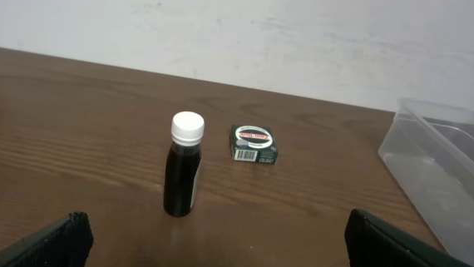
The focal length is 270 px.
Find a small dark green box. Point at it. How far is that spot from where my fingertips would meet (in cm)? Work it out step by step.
Where the fingertips would meet: pixel (209, 225), depth ≈ 9.5 cm
Small dark green box: pixel (254, 146), depth ≈ 37.9 cm
Forward = object depth − fingertip depth = 37.9 − 9.5 = 28.4 cm
Right of the fingertips ≈ 6.0 cm
Down from the fingertips ≈ -1.0 cm
Distance = √(forward² + right² + down²) = √(28.4² + 6.0² + (-1.0)²) = 29.0 cm
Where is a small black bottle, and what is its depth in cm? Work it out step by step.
Position in the image: (183, 162)
Opposite edges: (166, 162), (199, 166)
Apparent span = √((199 − 166)² + (166 − 162)²) = 33 px
True span ≈ 3.2 cm
Depth = focal length × true span ÷ apparent span = 270 × 3.2 ÷ 33 = 26.2 cm
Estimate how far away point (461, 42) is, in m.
0.527
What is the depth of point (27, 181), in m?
0.303
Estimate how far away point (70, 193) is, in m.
0.298
